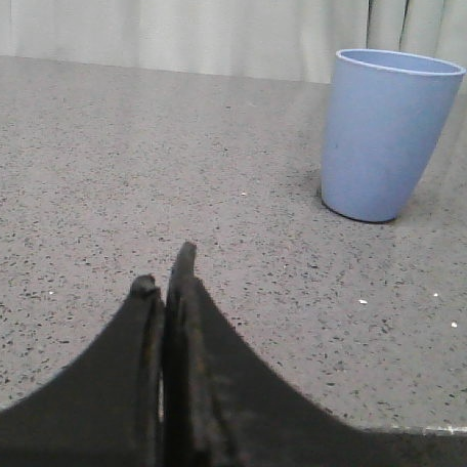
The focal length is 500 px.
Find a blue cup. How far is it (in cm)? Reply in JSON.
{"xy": [385, 134], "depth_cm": 31.4}
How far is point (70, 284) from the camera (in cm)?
25.8
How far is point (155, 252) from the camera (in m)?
0.292
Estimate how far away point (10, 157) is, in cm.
40.4
